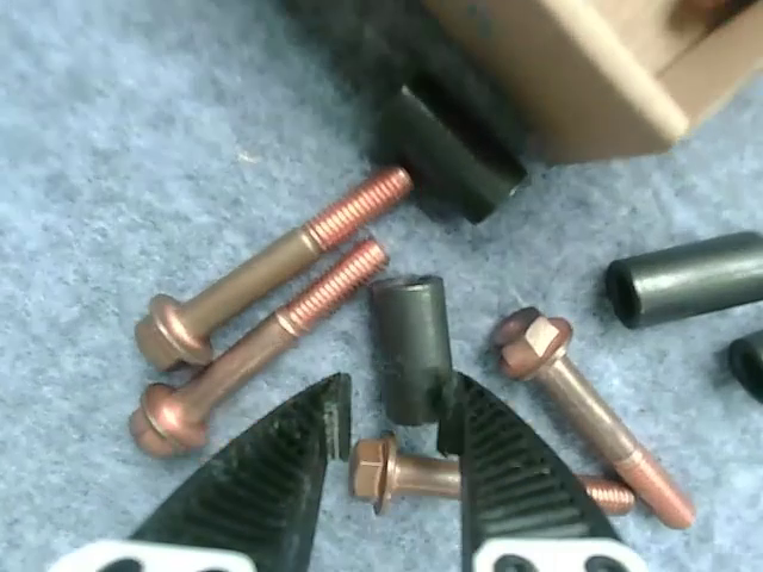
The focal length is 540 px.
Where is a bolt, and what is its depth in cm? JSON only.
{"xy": [411, 473], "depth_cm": 13.4}
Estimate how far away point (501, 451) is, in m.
0.098
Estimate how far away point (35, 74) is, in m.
0.129
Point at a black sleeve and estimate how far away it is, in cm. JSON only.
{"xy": [411, 347], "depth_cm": 12.5}
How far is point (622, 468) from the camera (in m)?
0.138
